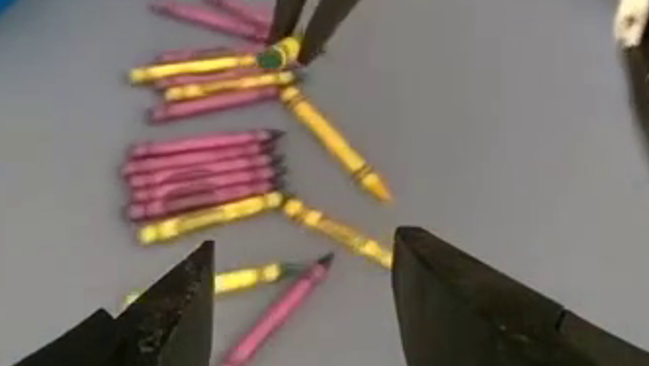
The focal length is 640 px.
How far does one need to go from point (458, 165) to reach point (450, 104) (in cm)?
4.6

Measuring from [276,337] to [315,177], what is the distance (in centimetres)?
9.8

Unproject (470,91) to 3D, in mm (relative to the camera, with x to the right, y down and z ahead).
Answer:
(95, -62, 438)

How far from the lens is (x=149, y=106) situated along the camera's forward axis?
0.361 metres

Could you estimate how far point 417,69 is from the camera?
43.5 cm

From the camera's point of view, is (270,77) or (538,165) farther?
(538,165)

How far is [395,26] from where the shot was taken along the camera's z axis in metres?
0.451

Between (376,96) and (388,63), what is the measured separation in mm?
31

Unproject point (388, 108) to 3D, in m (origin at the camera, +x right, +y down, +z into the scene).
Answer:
(0.039, -0.048, 0.411)

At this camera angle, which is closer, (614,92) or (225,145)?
(225,145)

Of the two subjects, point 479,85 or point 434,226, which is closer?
point 434,226

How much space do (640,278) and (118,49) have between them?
338 millimetres

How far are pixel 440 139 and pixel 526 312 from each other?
33.9cm

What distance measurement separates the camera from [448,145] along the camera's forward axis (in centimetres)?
40.9

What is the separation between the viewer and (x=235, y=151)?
13.99 inches

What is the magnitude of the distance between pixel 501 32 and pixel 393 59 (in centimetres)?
9.5

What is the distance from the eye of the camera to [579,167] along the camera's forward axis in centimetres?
43.1

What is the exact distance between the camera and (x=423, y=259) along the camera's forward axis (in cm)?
9.1

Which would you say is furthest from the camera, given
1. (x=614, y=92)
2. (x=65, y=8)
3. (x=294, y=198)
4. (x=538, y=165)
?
(x=614, y=92)

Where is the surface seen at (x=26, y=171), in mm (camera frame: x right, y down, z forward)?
(-159, -6, 319)

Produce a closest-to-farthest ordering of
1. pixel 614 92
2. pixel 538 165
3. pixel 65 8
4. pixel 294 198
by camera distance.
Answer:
pixel 294 198
pixel 65 8
pixel 538 165
pixel 614 92

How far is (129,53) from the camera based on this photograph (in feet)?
1.236

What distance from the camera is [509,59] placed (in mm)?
464
